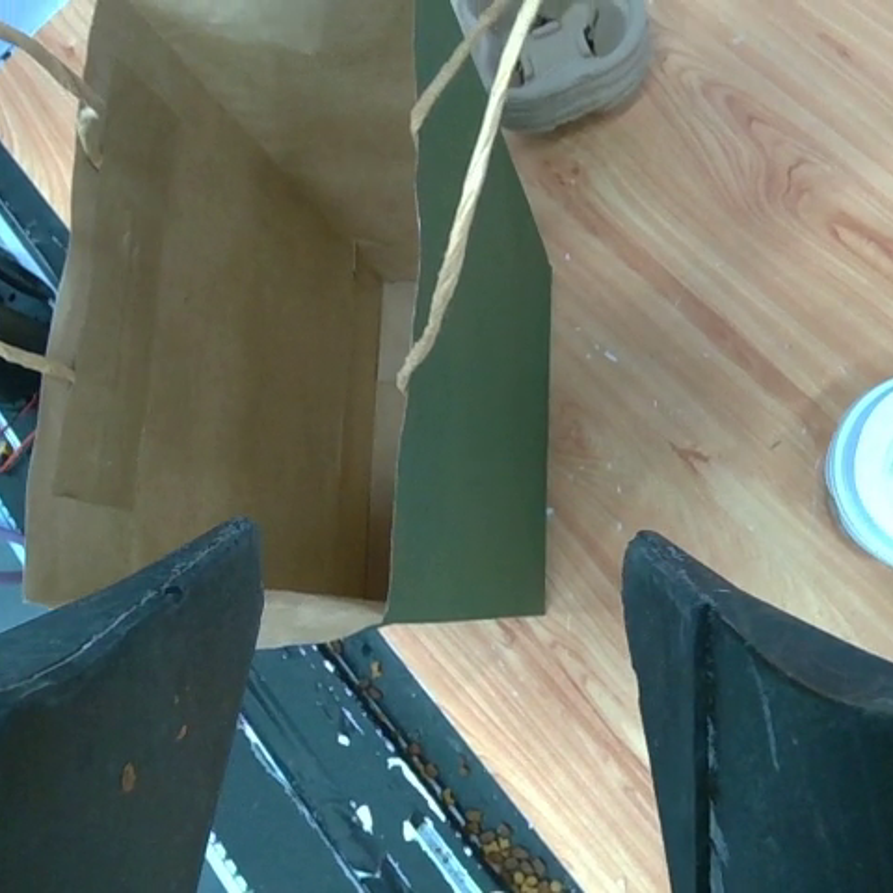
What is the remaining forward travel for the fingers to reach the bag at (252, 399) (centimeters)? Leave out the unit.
16
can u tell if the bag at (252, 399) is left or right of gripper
left
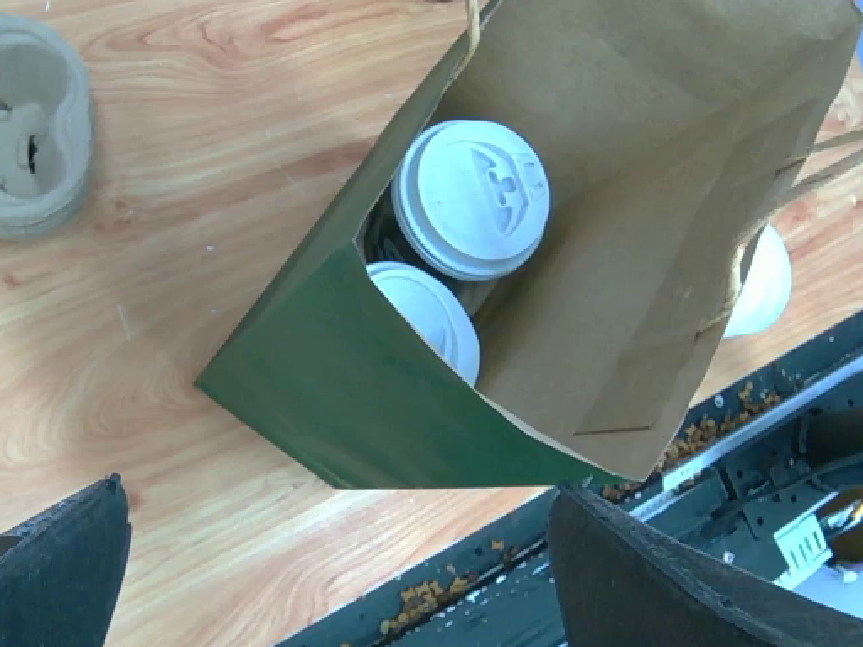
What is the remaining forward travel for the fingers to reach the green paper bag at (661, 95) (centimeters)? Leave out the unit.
25
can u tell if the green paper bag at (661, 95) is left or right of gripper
right
